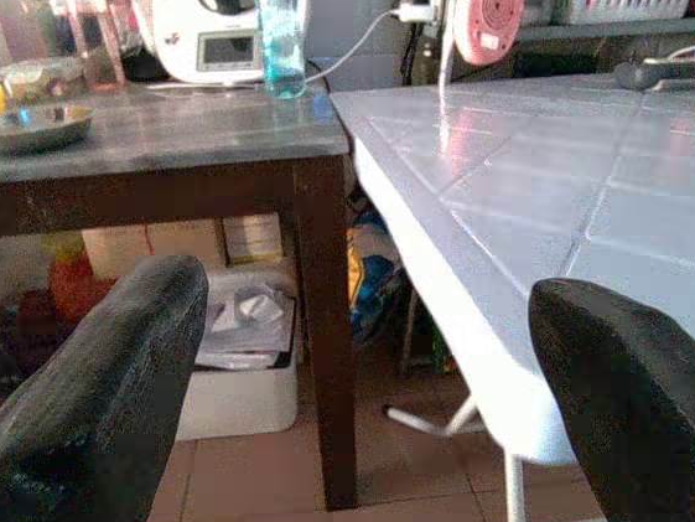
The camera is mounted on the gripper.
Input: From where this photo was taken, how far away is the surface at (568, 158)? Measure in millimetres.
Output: 474 mm
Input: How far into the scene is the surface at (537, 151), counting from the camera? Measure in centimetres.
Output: 49.4 cm
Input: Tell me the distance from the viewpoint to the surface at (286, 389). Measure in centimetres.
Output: 106.5 cm
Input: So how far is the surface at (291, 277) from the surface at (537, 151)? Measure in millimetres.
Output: 777 mm
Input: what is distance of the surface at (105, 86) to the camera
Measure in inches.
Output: 39.3 in
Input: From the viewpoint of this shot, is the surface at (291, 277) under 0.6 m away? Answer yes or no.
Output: no
